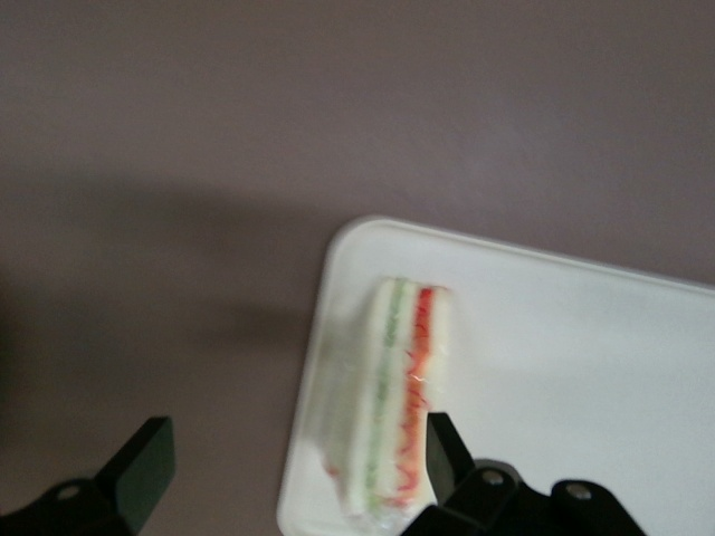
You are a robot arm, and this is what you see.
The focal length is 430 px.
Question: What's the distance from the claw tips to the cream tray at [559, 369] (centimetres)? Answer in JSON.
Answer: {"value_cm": 23.0}

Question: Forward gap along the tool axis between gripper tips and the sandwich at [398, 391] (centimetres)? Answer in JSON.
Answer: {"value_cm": 10.6}

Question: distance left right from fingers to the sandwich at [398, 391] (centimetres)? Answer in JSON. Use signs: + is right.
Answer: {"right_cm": 3.7}

